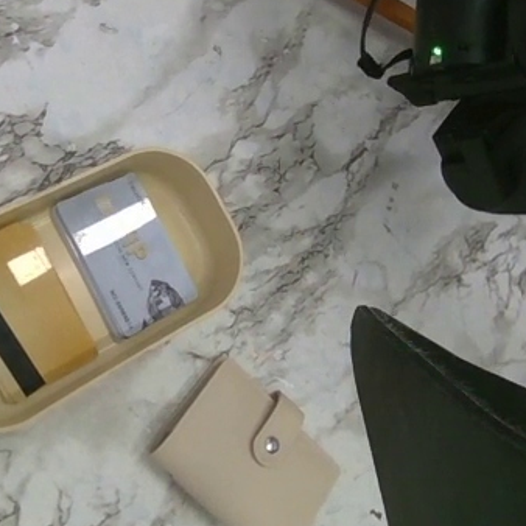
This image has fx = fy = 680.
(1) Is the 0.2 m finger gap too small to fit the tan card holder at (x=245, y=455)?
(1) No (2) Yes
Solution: (1) No
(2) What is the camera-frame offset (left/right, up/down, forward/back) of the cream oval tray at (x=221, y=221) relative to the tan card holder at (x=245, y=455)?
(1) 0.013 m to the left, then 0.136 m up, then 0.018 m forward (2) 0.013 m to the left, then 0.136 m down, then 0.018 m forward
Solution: (1) 0.013 m to the left, then 0.136 m up, then 0.018 m forward
